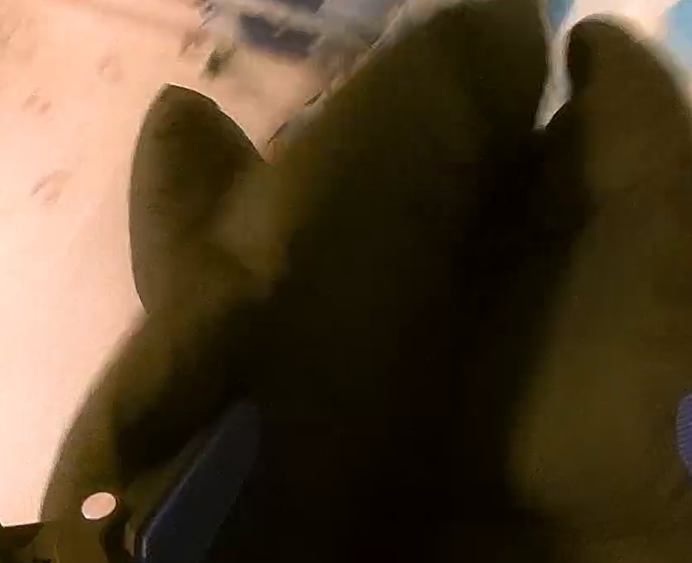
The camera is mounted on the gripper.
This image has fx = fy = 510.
The depth of the point at <314, 55> is 4 ft.
Comparing the point at <62, 82> and the point at <292, 33>, the more distant object is the point at <62, 82>.
Between the point at <62, 82> and the point at <183, 13>, the distance is 2 ft.
The distance between the lens and the point at <197, 67> is 4 ft.
In this photo, of the point at <183, 13> and the point at <286, 90>, the one closer to the camera is the point at <183, 13>.
The point at <110, 225> sits 4 ft from the camera.
The point at <286, 90> and the point at <197, 67> sit about 1 ft from each other.
